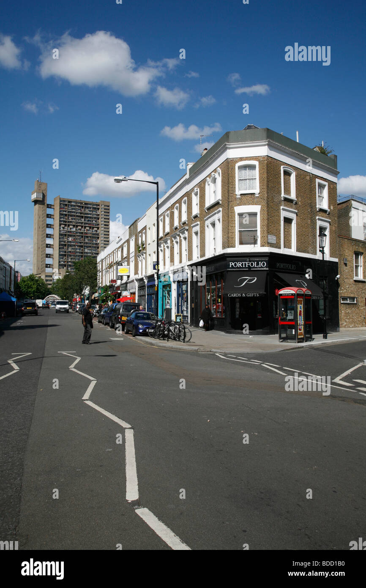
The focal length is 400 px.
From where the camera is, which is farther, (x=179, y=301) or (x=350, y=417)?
(x=179, y=301)

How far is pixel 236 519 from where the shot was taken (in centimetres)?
334

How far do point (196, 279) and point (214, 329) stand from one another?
4.56 metres

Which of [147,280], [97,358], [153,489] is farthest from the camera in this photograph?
[147,280]

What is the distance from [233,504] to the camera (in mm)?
3600

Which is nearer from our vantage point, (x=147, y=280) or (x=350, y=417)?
(x=350, y=417)

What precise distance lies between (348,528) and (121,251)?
202 ft

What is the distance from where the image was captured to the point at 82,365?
11.7 m

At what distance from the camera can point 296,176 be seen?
25938 mm

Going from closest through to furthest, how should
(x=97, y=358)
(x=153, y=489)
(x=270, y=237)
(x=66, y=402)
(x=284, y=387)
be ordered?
(x=153, y=489) → (x=66, y=402) → (x=284, y=387) → (x=97, y=358) → (x=270, y=237)

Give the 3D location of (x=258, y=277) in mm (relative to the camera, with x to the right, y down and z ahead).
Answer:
(4362, -936, 23125)

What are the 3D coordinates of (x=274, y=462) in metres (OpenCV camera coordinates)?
(1.05, 1.92, 4.59)

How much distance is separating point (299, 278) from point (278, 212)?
425 cm

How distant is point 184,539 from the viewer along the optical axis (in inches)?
119

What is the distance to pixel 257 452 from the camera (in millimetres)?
4883

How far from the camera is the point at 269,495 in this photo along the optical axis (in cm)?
378

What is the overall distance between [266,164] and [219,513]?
75.0 feet

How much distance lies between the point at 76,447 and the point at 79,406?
2054 millimetres

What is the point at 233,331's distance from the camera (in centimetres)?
2355

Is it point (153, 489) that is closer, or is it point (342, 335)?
point (153, 489)

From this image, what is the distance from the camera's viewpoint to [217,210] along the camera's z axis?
25266 millimetres

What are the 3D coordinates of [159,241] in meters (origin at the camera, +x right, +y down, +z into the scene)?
(-2.33, -5.22, 39.94)

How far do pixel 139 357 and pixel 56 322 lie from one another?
80.7ft
